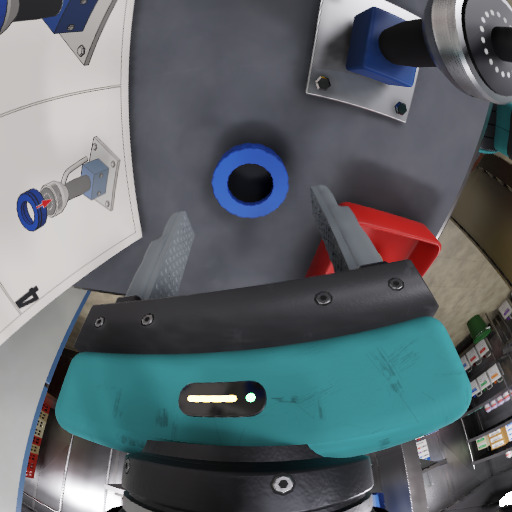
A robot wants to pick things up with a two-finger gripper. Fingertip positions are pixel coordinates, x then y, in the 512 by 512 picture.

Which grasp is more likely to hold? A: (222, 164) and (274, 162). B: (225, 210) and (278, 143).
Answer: B

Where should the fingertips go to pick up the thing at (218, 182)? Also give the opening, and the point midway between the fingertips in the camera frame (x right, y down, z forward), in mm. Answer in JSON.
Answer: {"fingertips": [[200, 178], [299, 179]], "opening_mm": 82, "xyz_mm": [-5, -63, 191]}

